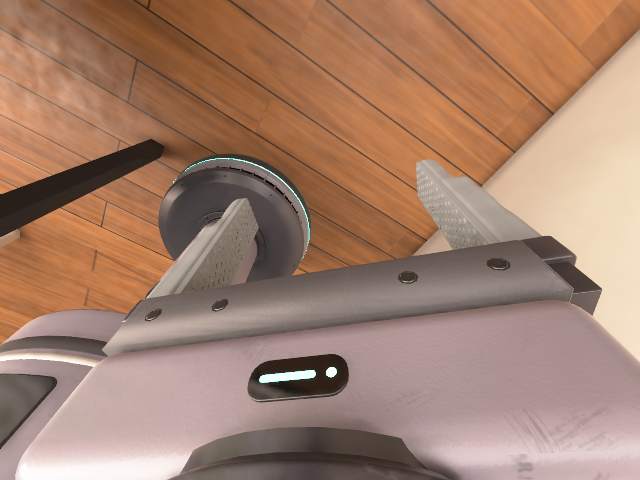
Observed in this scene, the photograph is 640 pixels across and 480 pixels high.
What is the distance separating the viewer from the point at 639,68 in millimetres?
642

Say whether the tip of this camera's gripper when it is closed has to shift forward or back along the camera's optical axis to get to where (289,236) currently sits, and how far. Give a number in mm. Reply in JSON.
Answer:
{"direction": "forward", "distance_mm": 565}

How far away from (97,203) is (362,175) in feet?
3.232

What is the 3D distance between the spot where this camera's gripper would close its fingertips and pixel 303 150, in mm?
757

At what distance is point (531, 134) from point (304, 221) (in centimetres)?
73.5

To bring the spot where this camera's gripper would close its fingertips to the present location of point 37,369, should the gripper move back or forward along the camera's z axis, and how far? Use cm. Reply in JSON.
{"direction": "forward", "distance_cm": 7.6}

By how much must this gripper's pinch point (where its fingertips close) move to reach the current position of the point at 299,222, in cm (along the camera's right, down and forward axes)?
(-6.2, -1.9, 55.5)

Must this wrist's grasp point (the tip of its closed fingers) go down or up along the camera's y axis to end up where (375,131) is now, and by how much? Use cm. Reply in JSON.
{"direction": "up", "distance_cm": 30.7}

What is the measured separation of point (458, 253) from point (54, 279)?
1.718m

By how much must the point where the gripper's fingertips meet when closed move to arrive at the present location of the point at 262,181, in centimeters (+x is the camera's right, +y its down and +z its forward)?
(-15.0, -11.7, 50.0)

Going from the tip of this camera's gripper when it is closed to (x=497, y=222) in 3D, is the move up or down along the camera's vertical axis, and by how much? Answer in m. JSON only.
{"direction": "down", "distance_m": 0.022}

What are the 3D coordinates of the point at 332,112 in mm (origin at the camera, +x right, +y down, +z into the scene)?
(38, -383, 828)

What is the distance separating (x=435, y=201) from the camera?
142 millimetres

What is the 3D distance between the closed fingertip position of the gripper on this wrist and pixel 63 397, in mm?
294

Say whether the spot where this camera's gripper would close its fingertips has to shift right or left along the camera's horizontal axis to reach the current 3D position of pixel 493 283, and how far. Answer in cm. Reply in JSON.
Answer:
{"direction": "right", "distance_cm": 3.0}

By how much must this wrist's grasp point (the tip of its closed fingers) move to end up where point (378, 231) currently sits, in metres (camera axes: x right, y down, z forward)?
(0.212, -0.004, 0.851)

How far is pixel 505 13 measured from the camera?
2.263 feet

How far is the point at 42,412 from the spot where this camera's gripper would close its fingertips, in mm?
301

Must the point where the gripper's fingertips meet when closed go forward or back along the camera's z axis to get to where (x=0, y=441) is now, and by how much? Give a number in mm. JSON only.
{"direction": "forward", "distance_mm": 27}

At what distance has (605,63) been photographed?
73.0 centimetres
